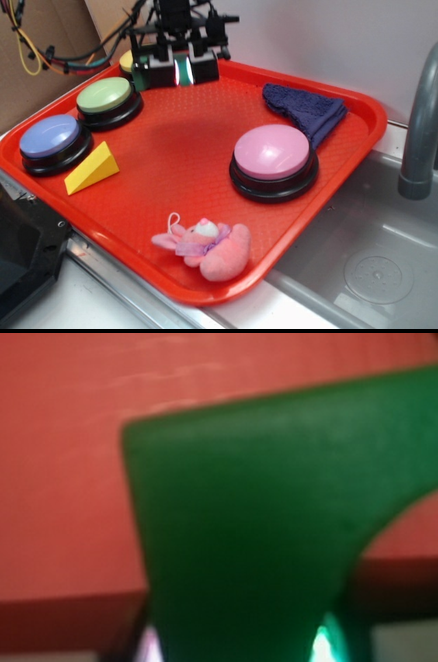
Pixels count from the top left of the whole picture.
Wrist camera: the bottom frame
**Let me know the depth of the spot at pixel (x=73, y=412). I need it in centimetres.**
Approx. 12 cm.

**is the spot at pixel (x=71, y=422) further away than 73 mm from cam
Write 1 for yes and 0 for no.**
1

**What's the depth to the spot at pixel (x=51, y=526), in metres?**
Approx. 0.12 m.

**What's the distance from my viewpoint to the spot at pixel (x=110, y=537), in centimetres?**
Approx. 12 cm.

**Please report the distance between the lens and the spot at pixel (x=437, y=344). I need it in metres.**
Approx. 0.13 m.

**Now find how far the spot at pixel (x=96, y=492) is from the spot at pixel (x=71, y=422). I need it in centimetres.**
Approx. 2 cm.

